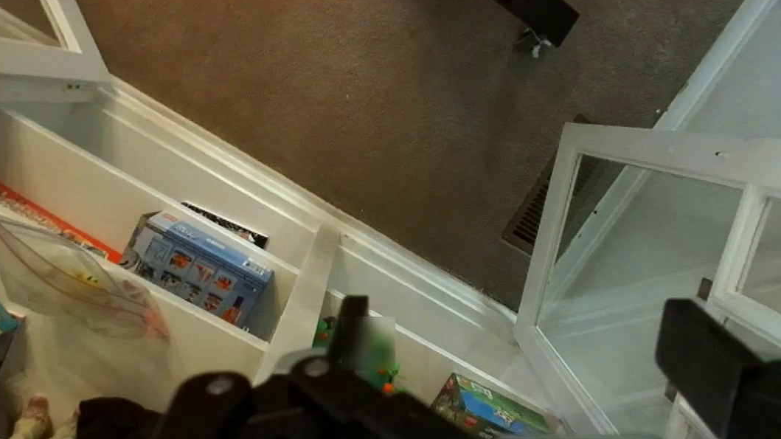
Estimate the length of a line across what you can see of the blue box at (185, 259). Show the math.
Physical size ~ 19.9 cm
Opposite edges: (134, 233), (258, 298)
Apparent size = sqrt((258 - 134)**2 + (298 - 233)**2) = 140 px
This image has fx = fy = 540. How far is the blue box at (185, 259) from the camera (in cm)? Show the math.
Depth = focal length * physical size / apparent size = 540 * 19.9 / 140 = 76.8 cm
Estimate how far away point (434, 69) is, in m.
1.204
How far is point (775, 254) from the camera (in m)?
0.568
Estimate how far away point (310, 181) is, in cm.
124.8
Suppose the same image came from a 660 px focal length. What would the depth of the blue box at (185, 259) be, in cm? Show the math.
Depth = focal length * physical size / apparent size = 660 * 19.9 / 140 = 93.8 cm
